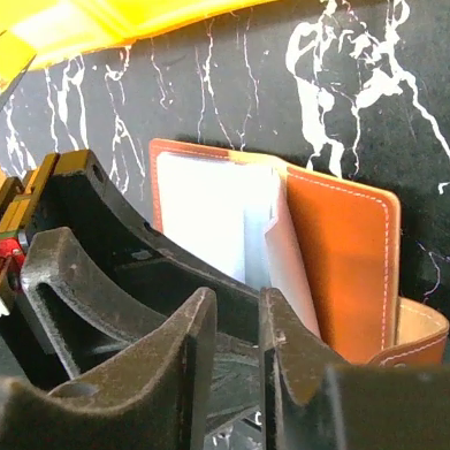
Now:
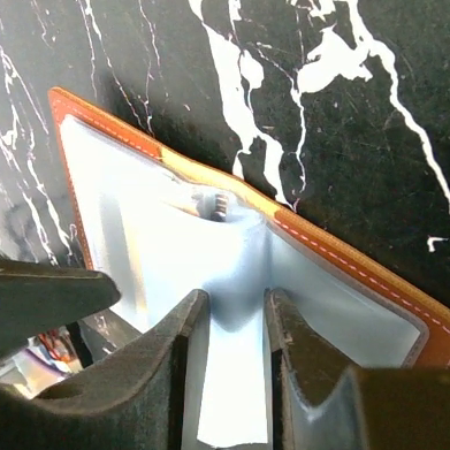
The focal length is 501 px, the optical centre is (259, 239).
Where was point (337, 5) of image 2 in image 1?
[382, 55]
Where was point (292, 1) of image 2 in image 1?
[355, 56]
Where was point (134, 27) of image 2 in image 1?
[242, 84]
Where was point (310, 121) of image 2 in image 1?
[363, 125]
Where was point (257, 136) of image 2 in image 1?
[326, 142]
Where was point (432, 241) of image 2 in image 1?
[441, 186]
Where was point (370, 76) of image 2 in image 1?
[401, 91]
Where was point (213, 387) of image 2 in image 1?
hidden
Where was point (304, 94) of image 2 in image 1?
[360, 109]
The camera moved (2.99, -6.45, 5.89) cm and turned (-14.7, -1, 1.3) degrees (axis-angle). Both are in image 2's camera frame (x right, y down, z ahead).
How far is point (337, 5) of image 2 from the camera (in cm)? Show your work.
Same point in image 1: (382, 55)
Lens distortion: small
Without the rotation = (382, 55) rotated by (14.7, 1, -1.3) degrees = (404, -115)
Disparity in y = -115 - 5 = -120 px
Pixels from centre = -115 - 239 = -354 px
Depth = (focal length * move down - pixels from centre * move ahead) / disparity = (501 * (-6.45) - (-354) * 5.89) / (-120) = (-3231.45 - (-2085.06)) / (-120) = -1146.39 / (-120) = 9.6 cm
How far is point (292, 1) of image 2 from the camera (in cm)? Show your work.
Same point in image 1: (355, 56)
Lens distortion: small
Without the rotation = (355, 56) rotated by (14.7, 1, -1.3) degrees = (372, -113)
Disparity in y = -113 - 1 = -114 px
Pixels from centre = -113 - 239 = -352 px
Depth = (focal length * move down - pixels from centre * move ahead) / disparity = (501 * (-6.45) - (-352) * 5.89) / (-114) = (-3231.45 - (-2073.28)) / (-114) = -1158.17 / (-114) = 10.2 cm
